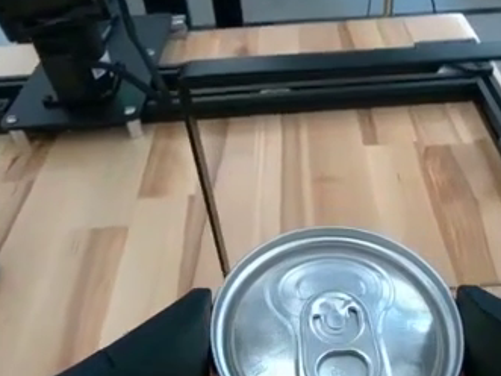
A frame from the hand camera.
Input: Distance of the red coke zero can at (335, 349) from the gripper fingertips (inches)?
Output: 0.5
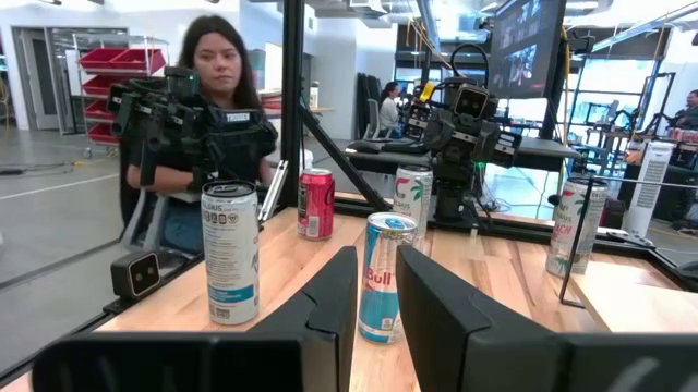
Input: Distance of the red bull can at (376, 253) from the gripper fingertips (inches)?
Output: 9.6
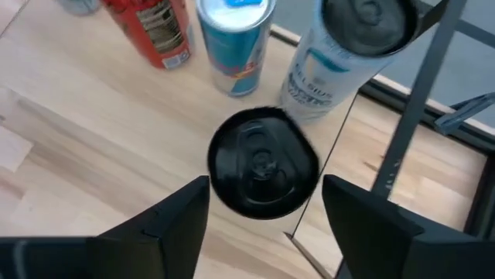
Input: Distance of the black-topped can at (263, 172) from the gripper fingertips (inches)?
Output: 0.4
